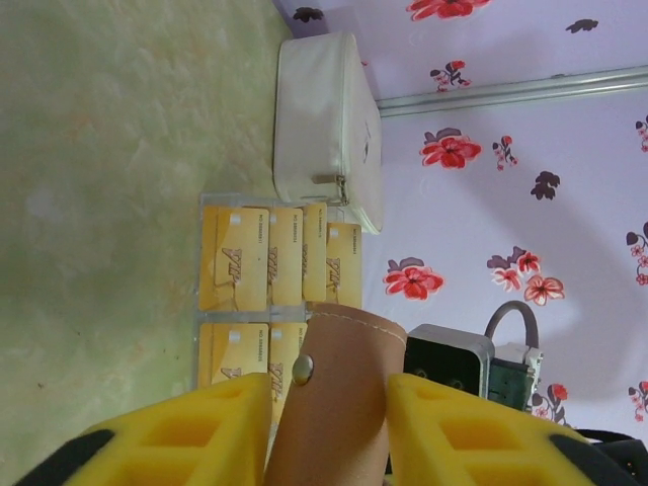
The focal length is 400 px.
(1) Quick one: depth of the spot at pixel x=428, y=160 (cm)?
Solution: about 83.0 centimeters
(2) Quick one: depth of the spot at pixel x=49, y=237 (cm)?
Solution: about 20.2 centimeters
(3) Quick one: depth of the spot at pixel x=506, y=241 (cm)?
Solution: about 77.5 centimeters
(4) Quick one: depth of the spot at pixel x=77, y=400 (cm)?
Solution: about 21.4 centimeters
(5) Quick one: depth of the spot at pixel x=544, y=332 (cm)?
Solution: about 74.3 centimeters
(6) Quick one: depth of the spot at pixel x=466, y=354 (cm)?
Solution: about 18.4 centimeters
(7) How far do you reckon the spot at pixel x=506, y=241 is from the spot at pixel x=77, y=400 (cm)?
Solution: about 75.1 centimeters
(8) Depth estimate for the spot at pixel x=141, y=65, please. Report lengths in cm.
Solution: about 26.9 centimeters
